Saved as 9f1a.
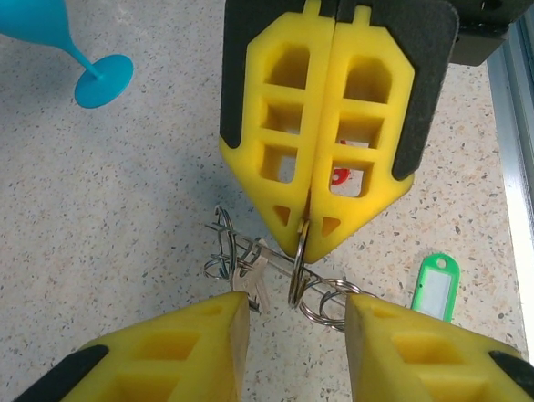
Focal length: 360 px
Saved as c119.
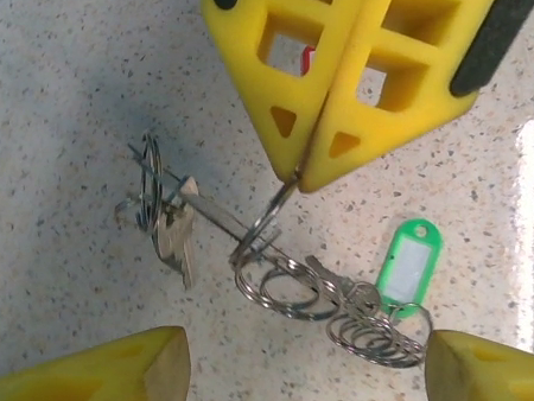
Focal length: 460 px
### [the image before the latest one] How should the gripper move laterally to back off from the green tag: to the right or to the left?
left

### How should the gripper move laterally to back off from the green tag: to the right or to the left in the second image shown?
left

